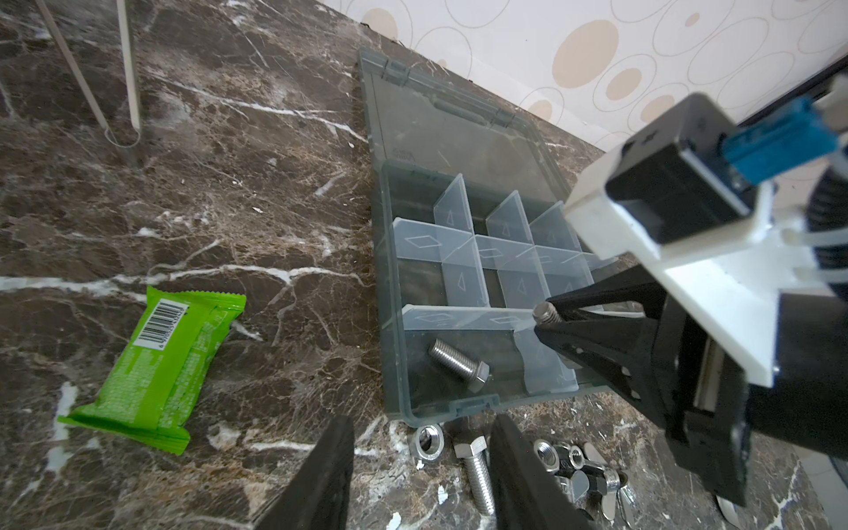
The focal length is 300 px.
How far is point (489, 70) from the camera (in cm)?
52.4
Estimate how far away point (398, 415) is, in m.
0.187
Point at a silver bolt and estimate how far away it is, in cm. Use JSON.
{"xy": [472, 370], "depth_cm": 24.4}
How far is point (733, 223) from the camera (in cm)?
8.4
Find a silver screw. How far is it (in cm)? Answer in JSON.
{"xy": [546, 315], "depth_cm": 20.8}
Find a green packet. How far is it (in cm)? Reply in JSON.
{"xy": [145, 402], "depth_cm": 15.1}
